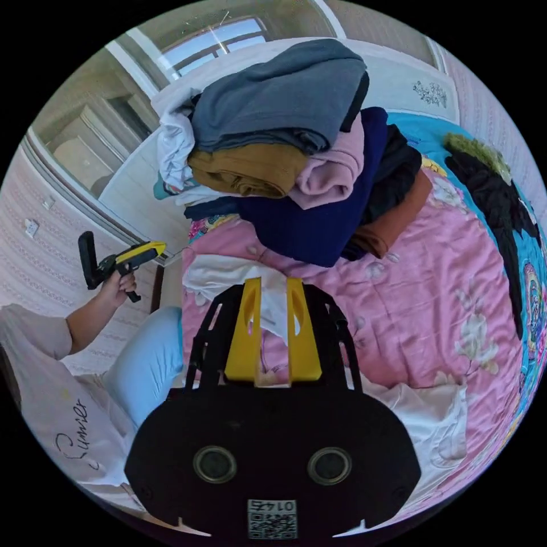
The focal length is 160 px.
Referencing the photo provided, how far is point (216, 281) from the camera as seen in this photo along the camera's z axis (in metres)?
0.362

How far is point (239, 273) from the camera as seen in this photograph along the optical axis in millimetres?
343

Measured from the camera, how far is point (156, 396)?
294 mm

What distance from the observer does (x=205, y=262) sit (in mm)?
406

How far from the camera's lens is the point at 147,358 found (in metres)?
0.327

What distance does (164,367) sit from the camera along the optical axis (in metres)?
0.342

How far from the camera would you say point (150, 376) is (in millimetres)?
308

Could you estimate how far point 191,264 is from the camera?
430mm
